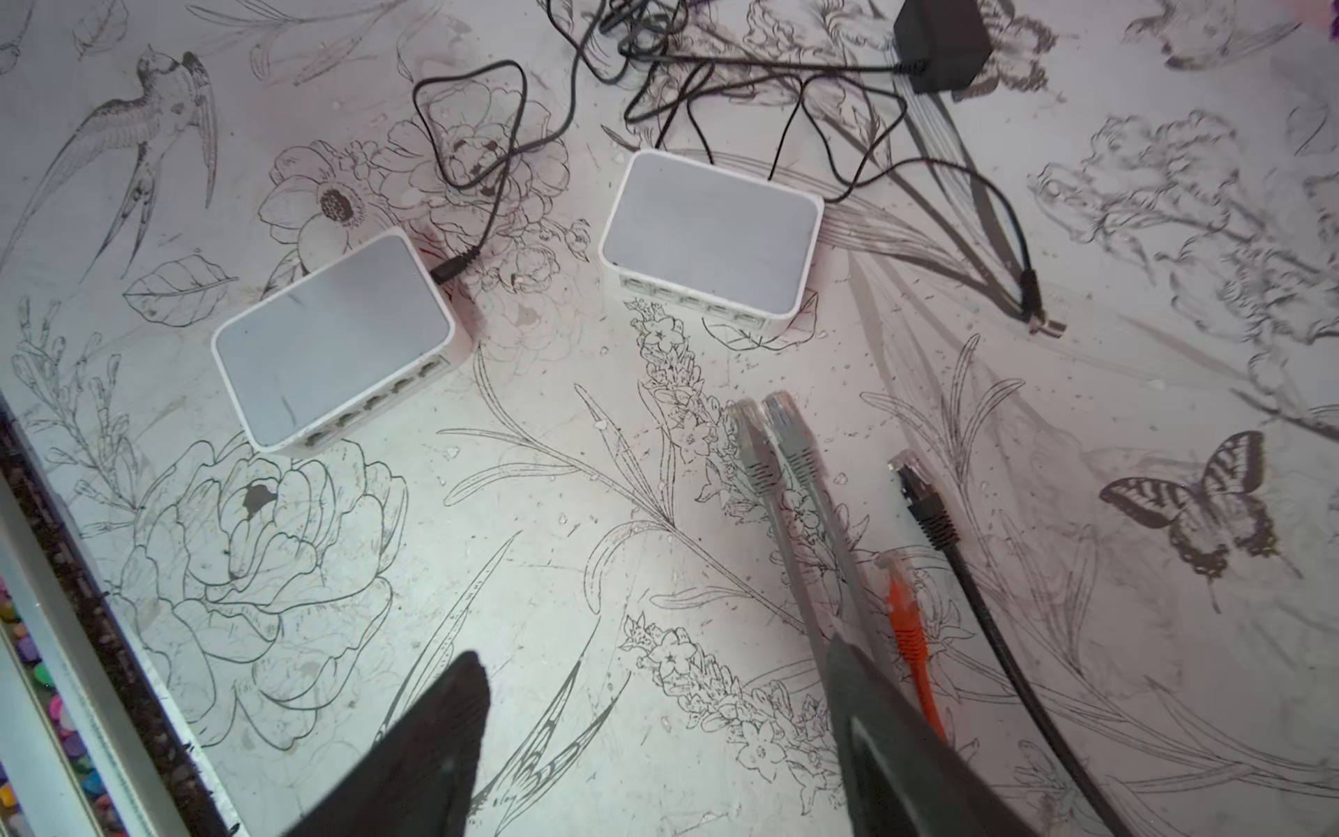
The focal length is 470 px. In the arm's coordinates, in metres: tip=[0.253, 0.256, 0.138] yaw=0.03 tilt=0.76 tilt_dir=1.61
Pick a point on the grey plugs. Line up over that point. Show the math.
Grey plugs: at (757, 454)
Going straight down, the gripper lands at: (654, 609)
Gap right in the picture ≈ 0.050 m
Gap up in the picture ≈ 0.067 m
Picture right, in the arm's axes = (cos(yaw), sin(yaw)) = (cos(0.03), sin(0.03)) = (1.000, 0.030)
Picture up, in the arm's axes = (-sin(yaw), cos(yaw)) = (-0.030, 1.000)
Move = gap right × picture right + gap up × picture up = 0.050 × (1.000, 0.030) + 0.067 × (-0.030, 1.000) = (0.048, 0.069) m
Target = tip + move = (0.253, 0.256) + (0.048, 0.069) = (0.301, 0.325) m
Length of the move = √(0.048² + 0.069²) = 0.084 m
Lined up before the move (within 0.02 m)? 0.084 ≥ 0.02, so no
